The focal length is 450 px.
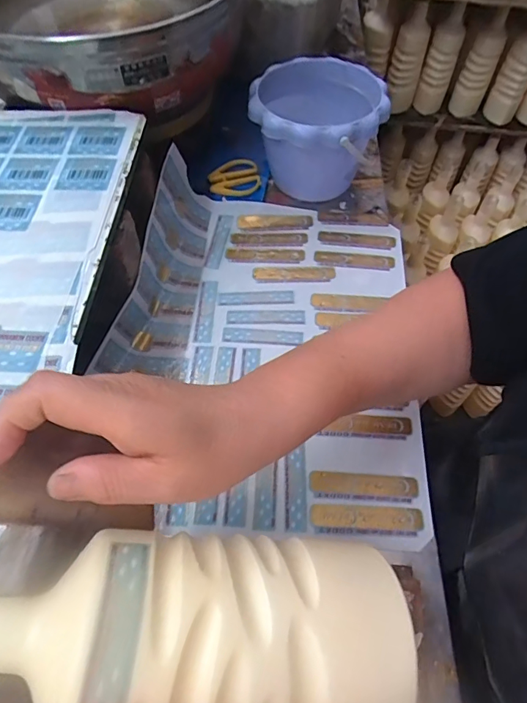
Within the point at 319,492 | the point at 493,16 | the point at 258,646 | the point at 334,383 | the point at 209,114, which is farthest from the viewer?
the point at 493,16

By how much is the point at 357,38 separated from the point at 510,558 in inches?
35.43

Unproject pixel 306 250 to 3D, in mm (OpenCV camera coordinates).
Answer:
(51, -118, 535)

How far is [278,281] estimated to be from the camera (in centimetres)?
51.2

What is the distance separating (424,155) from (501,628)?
4.247 ft

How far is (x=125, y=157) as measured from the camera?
1.363ft

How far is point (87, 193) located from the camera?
0.394m

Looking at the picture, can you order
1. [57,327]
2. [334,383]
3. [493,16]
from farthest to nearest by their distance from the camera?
[493,16]
[57,327]
[334,383]

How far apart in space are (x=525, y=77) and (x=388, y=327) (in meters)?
1.137

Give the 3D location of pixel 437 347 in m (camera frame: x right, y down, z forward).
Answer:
(0.120, -0.002, 0.306)

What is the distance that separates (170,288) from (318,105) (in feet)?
1.005

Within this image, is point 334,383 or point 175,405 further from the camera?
point 334,383

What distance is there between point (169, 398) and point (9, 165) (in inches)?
12.79

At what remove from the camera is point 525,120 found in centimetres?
116.5

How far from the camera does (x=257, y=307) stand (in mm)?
491

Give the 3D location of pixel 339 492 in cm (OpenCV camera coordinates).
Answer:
(6.6, 12.2, 38.2)

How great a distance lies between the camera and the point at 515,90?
110.8cm

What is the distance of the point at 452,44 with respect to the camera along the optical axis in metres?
1.044

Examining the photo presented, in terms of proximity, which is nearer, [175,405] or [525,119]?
[175,405]

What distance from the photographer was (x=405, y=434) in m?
0.409

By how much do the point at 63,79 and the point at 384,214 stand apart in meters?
0.369

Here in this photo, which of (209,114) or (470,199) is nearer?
(209,114)

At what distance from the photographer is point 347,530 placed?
0.364m
